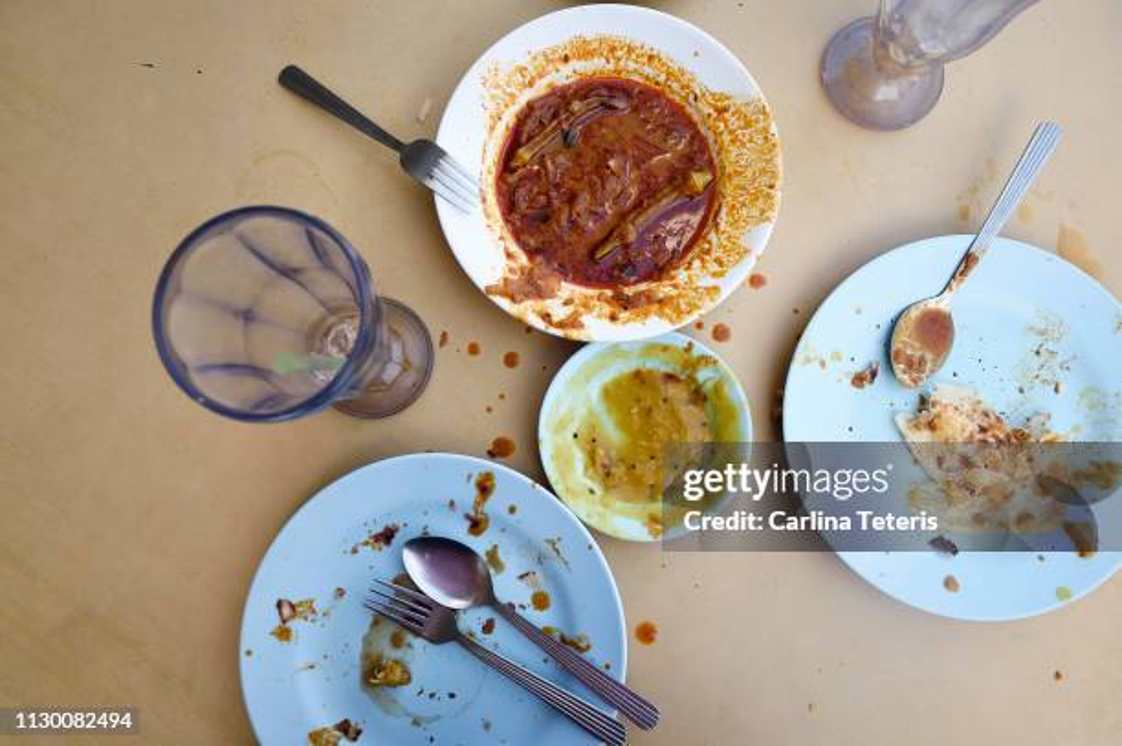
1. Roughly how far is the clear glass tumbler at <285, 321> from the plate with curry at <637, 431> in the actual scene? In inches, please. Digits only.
8.6
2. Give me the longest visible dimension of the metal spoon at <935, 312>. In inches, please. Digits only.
7.2
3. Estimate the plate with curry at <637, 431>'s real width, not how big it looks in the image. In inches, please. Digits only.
5.1
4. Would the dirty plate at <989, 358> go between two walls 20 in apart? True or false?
True.
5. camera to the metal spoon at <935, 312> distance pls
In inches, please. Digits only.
22.9
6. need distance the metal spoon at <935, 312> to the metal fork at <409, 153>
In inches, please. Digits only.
13.1
